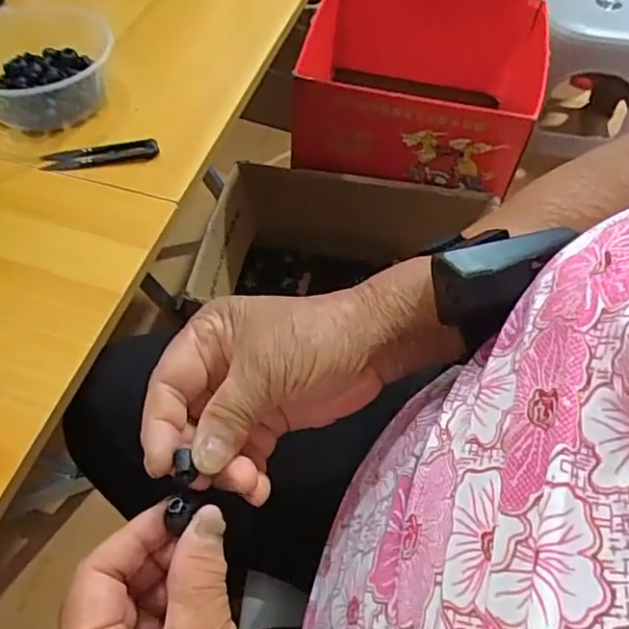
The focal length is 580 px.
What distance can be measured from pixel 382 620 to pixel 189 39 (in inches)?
32.10

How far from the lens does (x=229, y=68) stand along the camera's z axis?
35.53 inches

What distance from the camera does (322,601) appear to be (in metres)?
0.29

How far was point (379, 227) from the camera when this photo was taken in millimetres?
1024

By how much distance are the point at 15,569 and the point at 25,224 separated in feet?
1.80

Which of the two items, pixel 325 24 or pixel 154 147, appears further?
pixel 325 24

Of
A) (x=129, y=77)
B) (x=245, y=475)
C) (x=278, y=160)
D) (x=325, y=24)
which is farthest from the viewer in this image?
(x=278, y=160)

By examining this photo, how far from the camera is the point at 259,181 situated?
0.95 metres

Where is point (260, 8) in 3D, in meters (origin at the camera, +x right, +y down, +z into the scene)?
(-0.072, -0.403, 0.779)

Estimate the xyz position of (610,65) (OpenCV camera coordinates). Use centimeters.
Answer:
(56.0, -47.0, 114.3)

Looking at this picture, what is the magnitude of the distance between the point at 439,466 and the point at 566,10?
1170 mm

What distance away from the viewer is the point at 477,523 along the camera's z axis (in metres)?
0.20

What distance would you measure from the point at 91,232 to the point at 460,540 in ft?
1.24

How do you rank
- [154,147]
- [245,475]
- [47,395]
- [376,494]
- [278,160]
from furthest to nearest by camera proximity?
1. [278,160]
2. [154,147]
3. [47,395]
4. [376,494]
5. [245,475]

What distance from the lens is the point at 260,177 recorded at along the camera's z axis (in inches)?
37.38

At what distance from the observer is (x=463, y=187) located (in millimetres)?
930

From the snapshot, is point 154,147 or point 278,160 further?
point 278,160

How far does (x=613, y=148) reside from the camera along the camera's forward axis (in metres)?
0.31

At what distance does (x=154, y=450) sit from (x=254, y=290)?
31.40 inches

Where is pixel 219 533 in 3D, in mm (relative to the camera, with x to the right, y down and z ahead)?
(-40, 92, 237)

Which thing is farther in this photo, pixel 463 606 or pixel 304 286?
pixel 304 286

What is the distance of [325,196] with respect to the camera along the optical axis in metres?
0.97

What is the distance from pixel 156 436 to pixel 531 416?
5.94 inches
